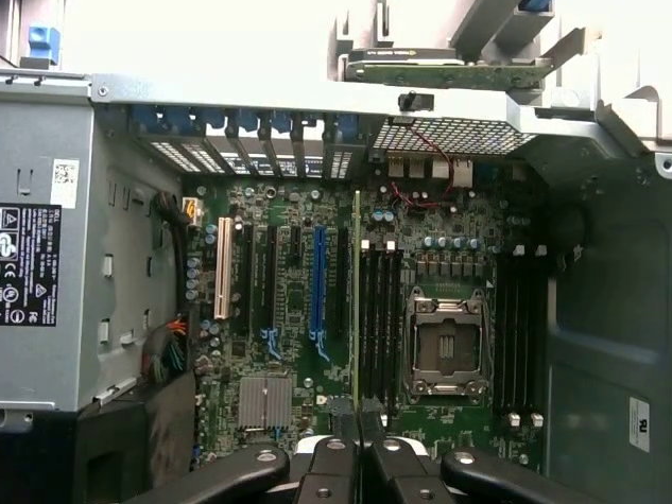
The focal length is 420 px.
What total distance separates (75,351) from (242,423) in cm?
17.5

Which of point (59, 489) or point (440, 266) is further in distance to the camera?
point (440, 266)

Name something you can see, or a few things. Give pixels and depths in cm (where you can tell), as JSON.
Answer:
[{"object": "ram", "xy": [356, 305]}, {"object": "blue slot strip", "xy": [316, 277], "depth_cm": 36.6}, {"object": "socket", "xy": [442, 348], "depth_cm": 37.1}]

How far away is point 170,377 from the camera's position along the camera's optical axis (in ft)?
1.018

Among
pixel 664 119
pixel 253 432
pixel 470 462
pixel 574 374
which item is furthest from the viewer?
pixel 253 432

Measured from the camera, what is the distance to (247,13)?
392 mm

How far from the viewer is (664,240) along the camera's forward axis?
255 mm

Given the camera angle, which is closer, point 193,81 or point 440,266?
point 193,81

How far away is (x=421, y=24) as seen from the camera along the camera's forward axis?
39.4 centimetres

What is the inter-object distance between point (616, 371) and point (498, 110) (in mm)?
204

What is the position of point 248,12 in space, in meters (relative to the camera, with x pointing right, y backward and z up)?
(-0.082, -0.392, 0.226)

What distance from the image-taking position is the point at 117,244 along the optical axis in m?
0.258

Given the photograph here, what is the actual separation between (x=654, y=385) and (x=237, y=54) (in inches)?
16.38

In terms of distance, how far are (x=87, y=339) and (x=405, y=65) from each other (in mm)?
285

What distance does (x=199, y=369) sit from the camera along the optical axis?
35.2 centimetres

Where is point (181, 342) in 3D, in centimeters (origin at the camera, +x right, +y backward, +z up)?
(-12.7, -34.1, -7.4)

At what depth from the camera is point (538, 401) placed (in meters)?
0.372

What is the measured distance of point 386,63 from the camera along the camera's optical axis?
0.322m
